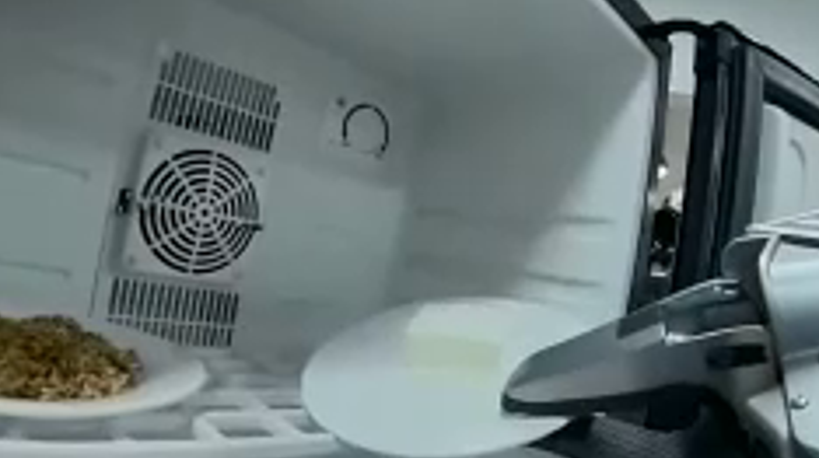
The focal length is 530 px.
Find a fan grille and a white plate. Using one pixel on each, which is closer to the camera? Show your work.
Fan grille: pixel (197, 197), depth ≈ 31.9 cm
White plate: pixel (176, 375), depth ≈ 20.6 cm
Compare the depths: 20.6 < 31.9
Closer to the camera: white plate
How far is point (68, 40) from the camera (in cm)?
26.3
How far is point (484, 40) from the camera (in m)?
0.326
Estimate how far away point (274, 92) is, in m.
0.359
